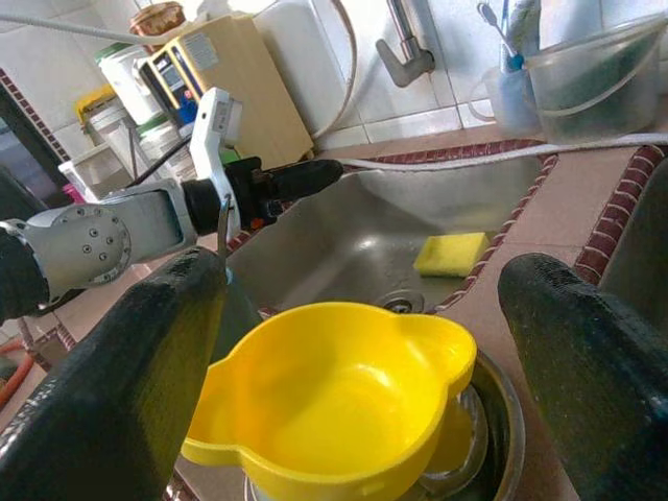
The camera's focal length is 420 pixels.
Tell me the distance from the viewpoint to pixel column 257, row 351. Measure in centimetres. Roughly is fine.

23 cm

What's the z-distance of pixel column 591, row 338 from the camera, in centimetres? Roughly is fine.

7 cm

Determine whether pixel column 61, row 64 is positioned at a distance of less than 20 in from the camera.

no

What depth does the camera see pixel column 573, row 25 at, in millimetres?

459 mm

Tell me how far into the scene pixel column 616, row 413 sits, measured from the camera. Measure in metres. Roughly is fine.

0.06 m

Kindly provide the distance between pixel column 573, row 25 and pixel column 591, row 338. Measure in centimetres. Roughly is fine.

52 cm

